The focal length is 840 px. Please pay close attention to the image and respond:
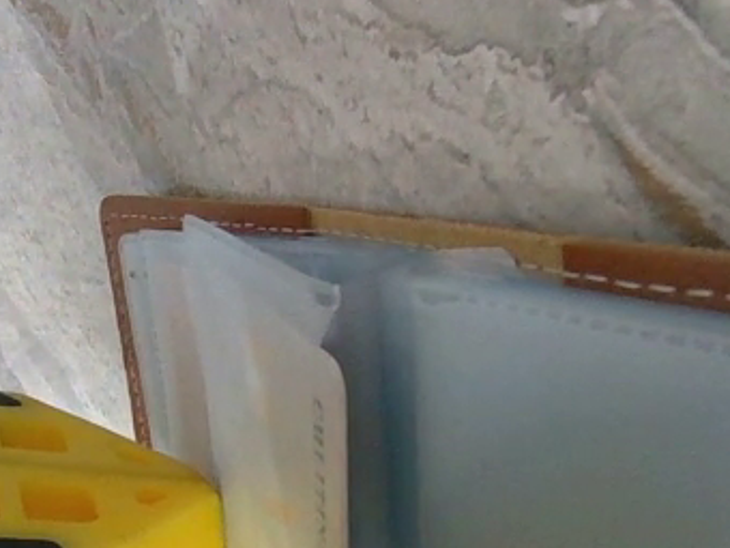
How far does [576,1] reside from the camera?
74 mm

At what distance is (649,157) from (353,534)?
0.165 feet

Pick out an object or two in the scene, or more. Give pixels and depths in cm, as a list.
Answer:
- pale card [286,473]: 9.8 cm

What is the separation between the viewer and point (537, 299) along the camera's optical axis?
0.072 metres

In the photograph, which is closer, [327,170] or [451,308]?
[451,308]

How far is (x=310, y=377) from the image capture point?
8.8 cm

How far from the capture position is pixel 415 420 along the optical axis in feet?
0.280

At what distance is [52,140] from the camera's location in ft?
0.604

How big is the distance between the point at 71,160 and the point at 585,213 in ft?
0.426

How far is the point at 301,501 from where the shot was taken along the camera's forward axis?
0.094 m

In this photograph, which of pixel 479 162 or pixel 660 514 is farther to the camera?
pixel 479 162

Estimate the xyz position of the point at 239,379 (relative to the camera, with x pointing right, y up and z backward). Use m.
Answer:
(-0.017, -0.014, -0.109)

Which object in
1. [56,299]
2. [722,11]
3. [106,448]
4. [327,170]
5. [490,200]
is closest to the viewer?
[722,11]

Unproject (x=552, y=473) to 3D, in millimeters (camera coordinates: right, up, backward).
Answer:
(16, -18, -73)

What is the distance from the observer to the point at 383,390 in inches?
3.48

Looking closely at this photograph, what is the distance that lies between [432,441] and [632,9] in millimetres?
43

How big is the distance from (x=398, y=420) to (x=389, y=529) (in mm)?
14

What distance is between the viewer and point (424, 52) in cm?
8.9
